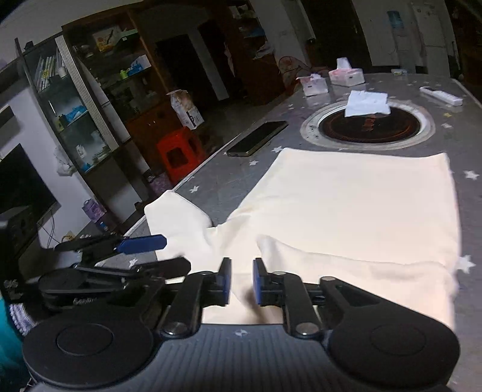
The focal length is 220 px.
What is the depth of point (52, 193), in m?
1.36
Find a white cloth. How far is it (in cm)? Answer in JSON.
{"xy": [375, 208], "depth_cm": 21.5}
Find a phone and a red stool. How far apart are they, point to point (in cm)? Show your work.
Phone: at (258, 138), depth ≈ 49.1 cm
Red stool: at (181, 151), depth ≈ 191.0 cm
Difference across the image ≈ 66.7 cm
Depth difference = 191.0 - 49.1 = 141.9 cm
Distance = √(difference across the image² + depth difference²) = √(66.7² + 141.9²) = 156.8 cm
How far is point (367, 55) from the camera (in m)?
3.08
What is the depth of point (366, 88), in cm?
57.1
